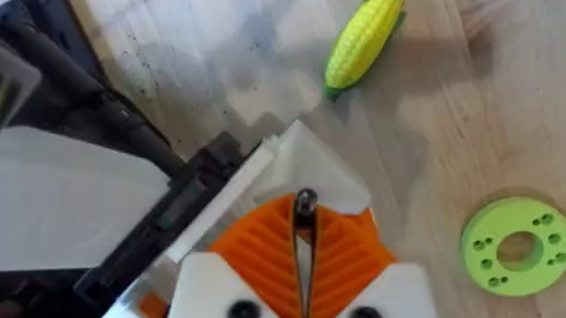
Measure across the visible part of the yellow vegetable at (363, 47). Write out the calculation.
True span ≈ 3.3 cm
Edges: (340, 31), (377, 56)
Span in the image = √((377 - 340)² + (56 - 31)²) = 45 px
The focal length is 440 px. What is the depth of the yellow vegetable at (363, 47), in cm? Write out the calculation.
Depth = focal length × true span / span in the image = 440 × 3.3 / 45 = 32.3 cm
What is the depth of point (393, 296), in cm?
14.8
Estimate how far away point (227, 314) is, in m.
0.14
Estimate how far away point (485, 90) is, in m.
0.35
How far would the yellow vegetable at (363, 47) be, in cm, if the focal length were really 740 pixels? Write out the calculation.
Depth = focal length × true span / span in the image = 740 × 3.3 / 45 = 54.3 cm
